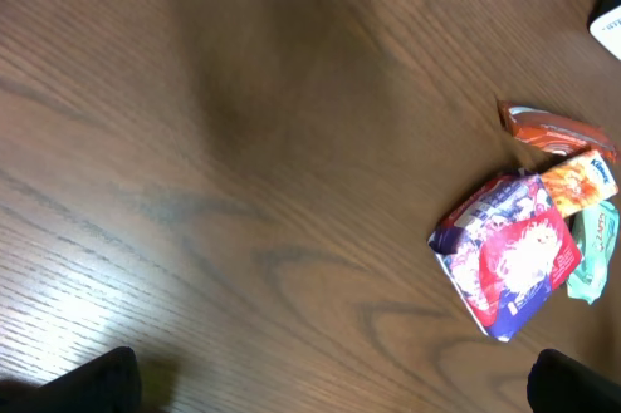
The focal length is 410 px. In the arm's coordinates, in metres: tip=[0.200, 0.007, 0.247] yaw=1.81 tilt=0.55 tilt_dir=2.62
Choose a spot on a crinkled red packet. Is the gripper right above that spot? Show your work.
Crinkled red packet: at (566, 137)
Going straight down, the gripper lands at: (209, 246)
Error right in the image ≈ 0.352 m
Error up in the image ≈ 0.105 m
Image right, in the arm's axes = (cos(yaw), sin(yaw)) = (cos(1.81), sin(1.81)) = (-0.237, 0.972)
Image up, in the arm's axes = (-sin(yaw), cos(yaw)) = (-0.972, -0.237)
Move = error right × image right + error up × image up = 0.352 × (-0.237, 0.972) + 0.105 × (-0.972, -0.237) = (-0.185, 0.317) m
New position = tip + move = (0.200, 0.007) + (-0.185, 0.317) = (0.015, 0.324) m
Distance to move = √((-0.185)² + 0.317²) = 0.367 m
Lined up (within 0.02 m)? 0.367 ≥ 0.02, so no
